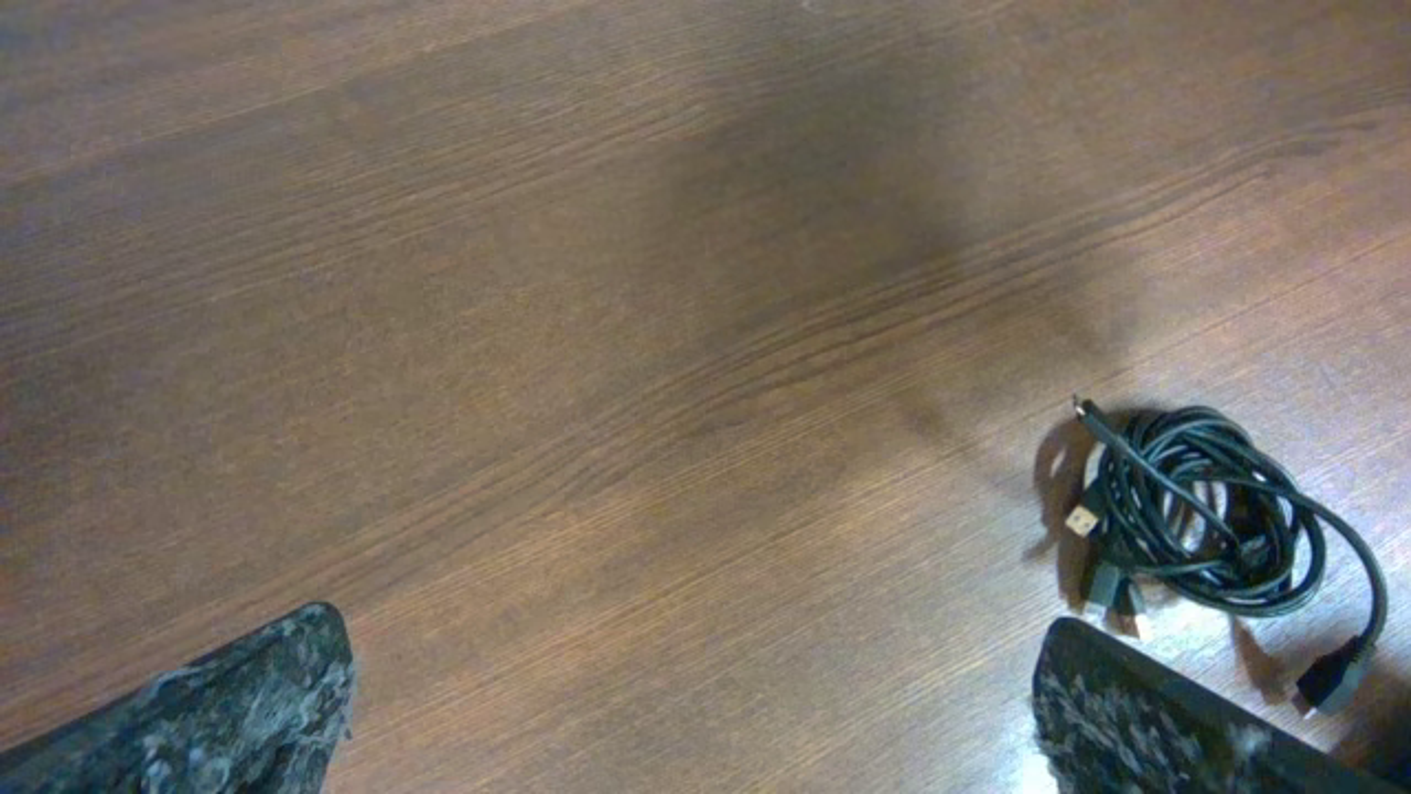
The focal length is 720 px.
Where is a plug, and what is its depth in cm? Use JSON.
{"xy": [1330, 682], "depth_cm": 37.1}
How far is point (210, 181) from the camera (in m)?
0.385
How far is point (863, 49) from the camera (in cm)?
45.6
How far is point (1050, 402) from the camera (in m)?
0.414
